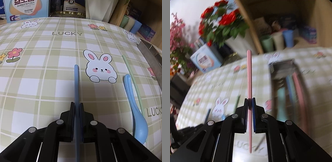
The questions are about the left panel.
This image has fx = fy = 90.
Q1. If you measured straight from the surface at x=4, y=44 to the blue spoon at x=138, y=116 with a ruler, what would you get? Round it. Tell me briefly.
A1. I get 15 inches.

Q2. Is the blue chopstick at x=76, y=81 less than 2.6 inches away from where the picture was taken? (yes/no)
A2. no

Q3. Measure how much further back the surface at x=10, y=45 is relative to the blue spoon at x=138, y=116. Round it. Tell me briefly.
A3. 2 inches, approximately.

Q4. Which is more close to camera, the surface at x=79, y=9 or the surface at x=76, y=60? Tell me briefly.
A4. The surface at x=76, y=60, by the look of it.

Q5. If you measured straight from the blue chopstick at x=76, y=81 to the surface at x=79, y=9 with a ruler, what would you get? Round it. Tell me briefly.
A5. approx 24 inches

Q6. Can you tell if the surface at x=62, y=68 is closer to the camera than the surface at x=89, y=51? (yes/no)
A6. yes

